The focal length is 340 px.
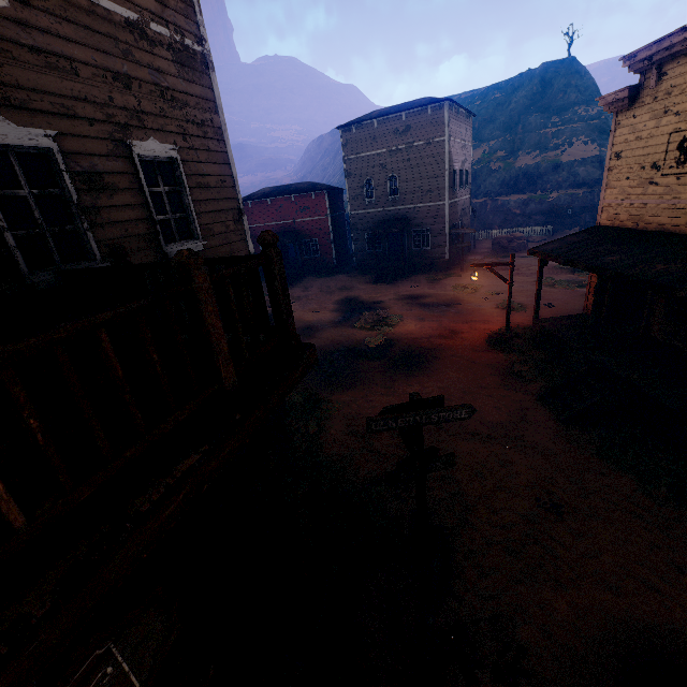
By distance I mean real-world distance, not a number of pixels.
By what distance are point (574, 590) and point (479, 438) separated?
3.82m

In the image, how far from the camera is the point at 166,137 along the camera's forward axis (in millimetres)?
5676

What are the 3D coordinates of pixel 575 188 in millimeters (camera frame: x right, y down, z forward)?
(25223, -16835, 37281)

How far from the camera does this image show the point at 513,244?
30016mm

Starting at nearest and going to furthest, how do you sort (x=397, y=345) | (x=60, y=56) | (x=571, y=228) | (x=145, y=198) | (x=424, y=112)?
(x=60, y=56) < (x=145, y=198) < (x=397, y=345) < (x=424, y=112) < (x=571, y=228)

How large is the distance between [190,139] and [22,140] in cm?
282

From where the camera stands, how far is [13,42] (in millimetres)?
3787

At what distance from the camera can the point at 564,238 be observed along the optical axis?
471 inches

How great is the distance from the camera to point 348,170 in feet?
88.7

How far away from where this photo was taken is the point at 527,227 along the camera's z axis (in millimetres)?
35031

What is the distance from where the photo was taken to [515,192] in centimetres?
4141

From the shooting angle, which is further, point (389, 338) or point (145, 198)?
point (389, 338)

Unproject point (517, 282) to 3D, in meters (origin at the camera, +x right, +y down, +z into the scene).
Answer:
(11.01, -3.83, 21.67)

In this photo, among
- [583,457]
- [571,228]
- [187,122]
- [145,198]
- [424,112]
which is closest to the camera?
[145,198]

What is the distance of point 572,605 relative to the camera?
532 cm

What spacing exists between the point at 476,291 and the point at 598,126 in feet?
134

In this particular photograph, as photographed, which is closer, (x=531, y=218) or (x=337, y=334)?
(x=337, y=334)

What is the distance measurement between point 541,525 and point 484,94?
241ft

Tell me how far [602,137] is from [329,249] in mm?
38833

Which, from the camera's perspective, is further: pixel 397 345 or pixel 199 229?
pixel 397 345

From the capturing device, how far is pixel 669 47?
8641 millimetres

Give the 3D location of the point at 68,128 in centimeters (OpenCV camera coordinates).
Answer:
(-345, -270, 431)

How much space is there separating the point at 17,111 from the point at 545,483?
10456mm
